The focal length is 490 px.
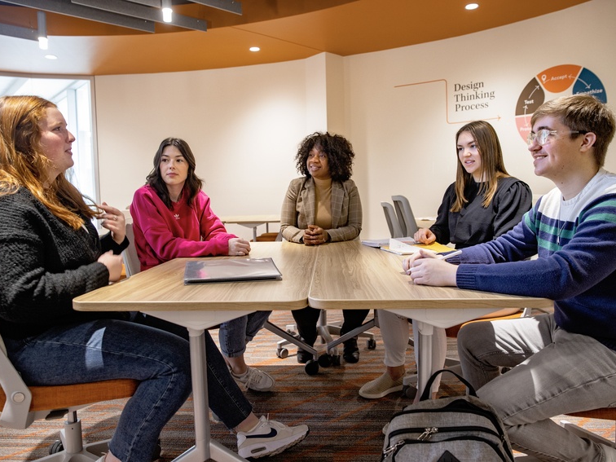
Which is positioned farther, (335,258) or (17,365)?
(335,258)

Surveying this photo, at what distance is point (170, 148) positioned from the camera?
2.50 m

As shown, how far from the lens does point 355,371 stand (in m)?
2.88

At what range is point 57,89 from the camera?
22.7 ft

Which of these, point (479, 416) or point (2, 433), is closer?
point (479, 416)

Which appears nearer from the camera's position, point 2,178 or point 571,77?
point 2,178

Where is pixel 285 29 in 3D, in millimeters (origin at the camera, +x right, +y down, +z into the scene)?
(-231, -2075, 5055)

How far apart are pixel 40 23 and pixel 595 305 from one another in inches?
201

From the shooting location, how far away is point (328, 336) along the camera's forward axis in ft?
11.1

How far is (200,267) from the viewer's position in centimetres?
180

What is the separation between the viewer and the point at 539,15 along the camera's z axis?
15.5ft

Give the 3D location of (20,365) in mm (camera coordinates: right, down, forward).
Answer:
(-818, 383, 1397)

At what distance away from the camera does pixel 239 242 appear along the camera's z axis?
2336mm

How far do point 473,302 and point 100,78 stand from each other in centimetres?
681

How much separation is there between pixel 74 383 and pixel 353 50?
5.23m

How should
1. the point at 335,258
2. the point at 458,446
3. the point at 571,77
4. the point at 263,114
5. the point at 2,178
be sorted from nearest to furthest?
the point at 458,446, the point at 2,178, the point at 335,258, the point at 571,77, the point at 263,114

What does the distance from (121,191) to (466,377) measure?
242 inches

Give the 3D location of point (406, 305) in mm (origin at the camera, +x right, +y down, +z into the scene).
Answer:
(257, 194, 1285)

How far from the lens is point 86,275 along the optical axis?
1.49 meters

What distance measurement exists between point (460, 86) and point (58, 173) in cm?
469

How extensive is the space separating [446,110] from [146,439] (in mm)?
4947

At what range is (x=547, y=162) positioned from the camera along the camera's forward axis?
1476 mm

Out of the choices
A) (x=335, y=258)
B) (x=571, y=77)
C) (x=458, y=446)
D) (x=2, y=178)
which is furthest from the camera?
(x=571, y=77)
